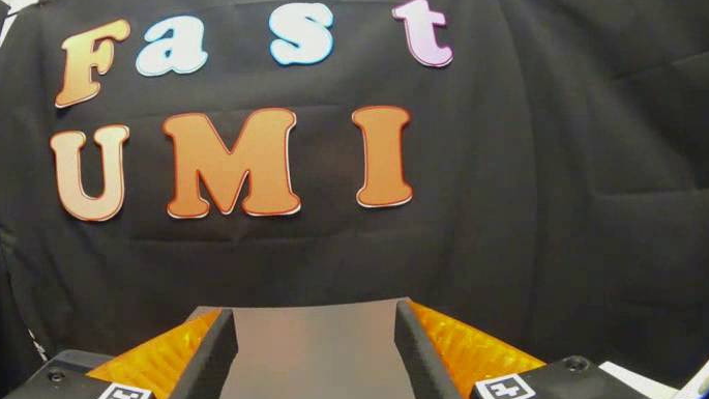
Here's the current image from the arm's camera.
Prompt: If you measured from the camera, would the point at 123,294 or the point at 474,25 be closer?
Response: point at 123,294

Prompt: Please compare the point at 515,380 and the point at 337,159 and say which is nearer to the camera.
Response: point at 515,380

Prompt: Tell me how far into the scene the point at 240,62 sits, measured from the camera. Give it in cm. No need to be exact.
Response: 86

